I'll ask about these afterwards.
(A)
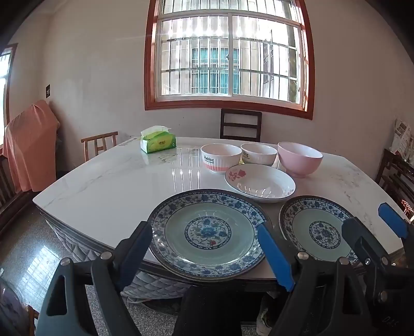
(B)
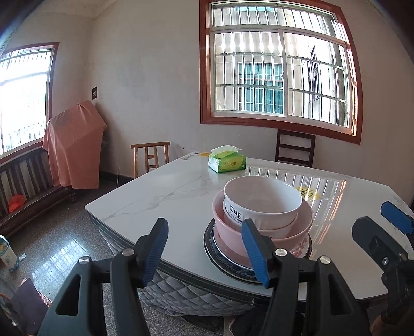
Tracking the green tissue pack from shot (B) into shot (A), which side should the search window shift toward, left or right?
left
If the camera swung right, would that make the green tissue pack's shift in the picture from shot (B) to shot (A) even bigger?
yes
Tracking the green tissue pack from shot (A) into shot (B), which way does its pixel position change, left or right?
right
